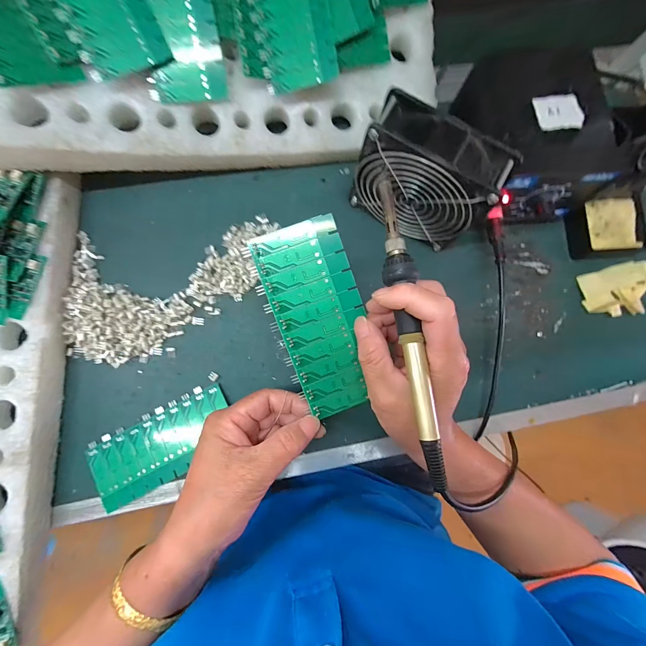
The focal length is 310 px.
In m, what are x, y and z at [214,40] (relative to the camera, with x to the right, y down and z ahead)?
(-0.096, -0.252, 0.279)

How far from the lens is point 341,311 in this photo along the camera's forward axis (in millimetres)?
228

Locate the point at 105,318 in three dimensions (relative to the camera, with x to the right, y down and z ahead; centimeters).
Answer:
(-21.6, -0.5, 31.1)

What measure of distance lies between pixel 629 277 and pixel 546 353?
4.94 inches

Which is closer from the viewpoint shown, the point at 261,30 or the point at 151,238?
the point at 261,30

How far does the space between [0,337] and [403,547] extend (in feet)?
1.27

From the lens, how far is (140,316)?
12.52 inches

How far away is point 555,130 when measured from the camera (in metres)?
0.28

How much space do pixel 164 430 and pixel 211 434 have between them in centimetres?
12.4

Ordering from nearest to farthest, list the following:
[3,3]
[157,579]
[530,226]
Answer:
[157,579] < [3,3] < [530,226]

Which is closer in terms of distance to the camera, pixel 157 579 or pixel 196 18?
pixel 157 579

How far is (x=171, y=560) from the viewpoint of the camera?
0.626ft

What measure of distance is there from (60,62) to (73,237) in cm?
14.8

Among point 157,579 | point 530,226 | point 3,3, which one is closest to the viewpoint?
point 157,579

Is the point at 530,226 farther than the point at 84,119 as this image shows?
Yes

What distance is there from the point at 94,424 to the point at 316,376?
246 millimetres

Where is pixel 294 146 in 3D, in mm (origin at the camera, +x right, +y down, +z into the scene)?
(-29, -183, 325)

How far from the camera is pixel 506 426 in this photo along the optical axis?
1.107 feet

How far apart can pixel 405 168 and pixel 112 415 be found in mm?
360

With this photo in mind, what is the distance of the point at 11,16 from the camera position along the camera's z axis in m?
0.25

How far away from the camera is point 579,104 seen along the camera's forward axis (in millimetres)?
282

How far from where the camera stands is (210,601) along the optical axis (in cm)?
20.6

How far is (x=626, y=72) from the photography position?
1.196 feet
